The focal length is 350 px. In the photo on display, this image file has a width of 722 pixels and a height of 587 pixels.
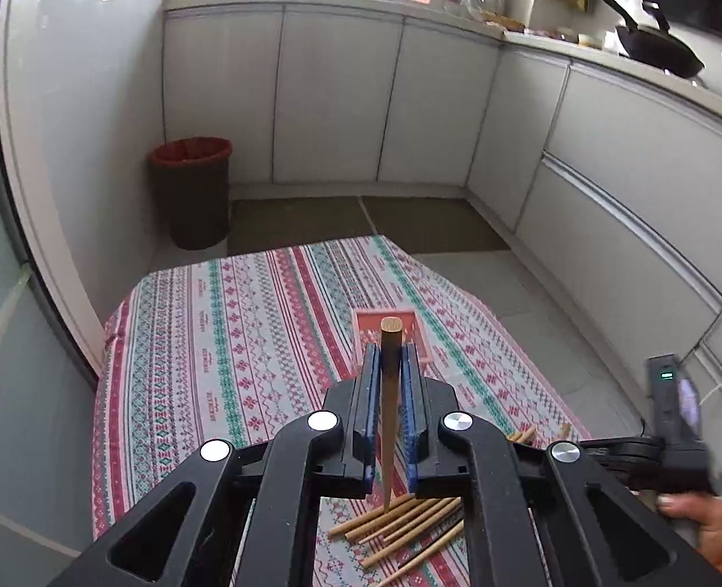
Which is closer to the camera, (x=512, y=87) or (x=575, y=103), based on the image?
(x=575, y=103)

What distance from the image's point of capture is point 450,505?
31.3 centimetres

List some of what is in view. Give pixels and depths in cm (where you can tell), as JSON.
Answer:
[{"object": "pink perforated holder", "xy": [419, 335]}, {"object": "red liner", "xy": [191, 150], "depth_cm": 97.9}, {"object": "wok", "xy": [654, 49]}, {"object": "striped patterned cloth", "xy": [214, 346], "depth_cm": 44.4}]

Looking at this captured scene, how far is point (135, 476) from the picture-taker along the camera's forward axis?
0.285m

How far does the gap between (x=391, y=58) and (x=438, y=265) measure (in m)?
0.740

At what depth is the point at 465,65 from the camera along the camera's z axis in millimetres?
1038

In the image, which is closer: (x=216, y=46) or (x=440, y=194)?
(x=216, y=46)

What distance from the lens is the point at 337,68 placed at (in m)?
0.979

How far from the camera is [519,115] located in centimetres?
100.1

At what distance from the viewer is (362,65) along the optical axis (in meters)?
0.986

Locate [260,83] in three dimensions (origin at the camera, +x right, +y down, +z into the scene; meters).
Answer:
(-0.348, -0.680, 0.956)

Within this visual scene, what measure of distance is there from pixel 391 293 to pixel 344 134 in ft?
2.711

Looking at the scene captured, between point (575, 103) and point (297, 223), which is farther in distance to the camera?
point (297, 223)

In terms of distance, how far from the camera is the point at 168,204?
3.001 ft

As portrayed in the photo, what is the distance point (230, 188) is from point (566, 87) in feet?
3.966

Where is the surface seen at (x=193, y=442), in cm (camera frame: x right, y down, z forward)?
(-19.4, 17.2, 33.8)

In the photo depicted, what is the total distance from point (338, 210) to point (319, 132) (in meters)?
0.303

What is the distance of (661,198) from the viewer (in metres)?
0.553
